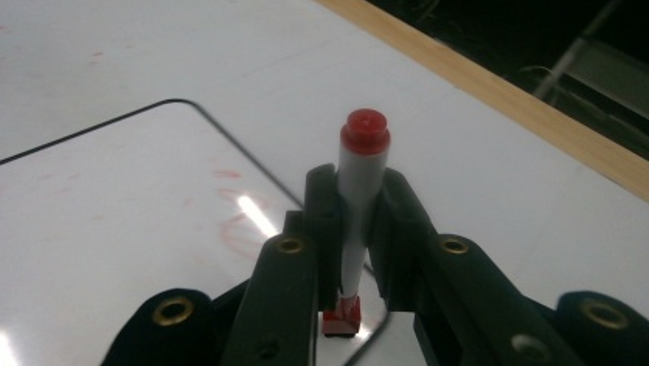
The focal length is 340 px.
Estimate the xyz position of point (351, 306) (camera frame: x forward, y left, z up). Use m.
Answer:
(0.132, -0.011, -0.049)

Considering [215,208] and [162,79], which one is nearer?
[215,208]

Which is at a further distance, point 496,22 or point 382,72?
point 496,22

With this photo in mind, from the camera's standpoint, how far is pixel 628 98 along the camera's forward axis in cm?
119.8

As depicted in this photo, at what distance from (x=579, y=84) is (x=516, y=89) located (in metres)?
1.22

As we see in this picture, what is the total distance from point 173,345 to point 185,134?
191mm

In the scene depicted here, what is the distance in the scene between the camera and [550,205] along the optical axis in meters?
0.23

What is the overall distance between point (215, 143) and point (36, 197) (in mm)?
97

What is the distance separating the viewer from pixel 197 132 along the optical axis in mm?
223

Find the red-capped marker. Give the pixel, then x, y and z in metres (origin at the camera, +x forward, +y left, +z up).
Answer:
(364, 163), at (0.081, -0.009, 0.005)

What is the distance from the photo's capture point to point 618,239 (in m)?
0.23

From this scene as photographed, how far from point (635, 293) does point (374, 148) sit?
0.23 metres

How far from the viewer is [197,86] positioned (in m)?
0.26

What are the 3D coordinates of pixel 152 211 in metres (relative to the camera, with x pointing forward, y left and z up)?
(0.181, 0.093, -0.016)

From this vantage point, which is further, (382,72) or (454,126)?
(382,72)

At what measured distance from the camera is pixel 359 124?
0.08 meters

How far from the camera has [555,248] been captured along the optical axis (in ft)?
0.69

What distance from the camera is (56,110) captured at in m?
0.22
